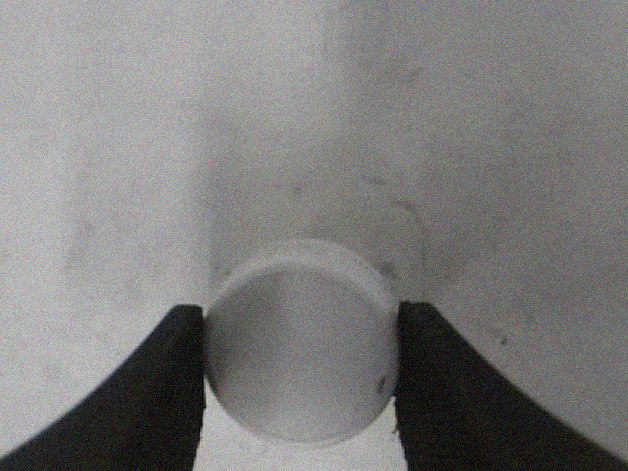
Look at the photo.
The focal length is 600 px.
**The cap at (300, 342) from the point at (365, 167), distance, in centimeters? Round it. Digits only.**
4

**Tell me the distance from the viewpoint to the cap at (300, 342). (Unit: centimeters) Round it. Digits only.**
11

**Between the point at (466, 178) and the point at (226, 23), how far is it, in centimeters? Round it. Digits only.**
6

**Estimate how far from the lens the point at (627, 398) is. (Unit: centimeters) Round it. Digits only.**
14

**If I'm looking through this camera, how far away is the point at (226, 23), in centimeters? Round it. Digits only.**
12

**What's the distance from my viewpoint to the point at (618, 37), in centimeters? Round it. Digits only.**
12

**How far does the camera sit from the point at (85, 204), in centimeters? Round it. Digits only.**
14

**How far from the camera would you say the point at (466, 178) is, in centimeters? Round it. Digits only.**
13

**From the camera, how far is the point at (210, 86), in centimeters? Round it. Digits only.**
13

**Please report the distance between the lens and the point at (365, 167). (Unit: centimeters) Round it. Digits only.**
13

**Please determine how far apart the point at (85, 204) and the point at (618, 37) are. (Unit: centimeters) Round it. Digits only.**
12

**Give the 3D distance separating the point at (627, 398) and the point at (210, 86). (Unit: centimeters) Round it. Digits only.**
12

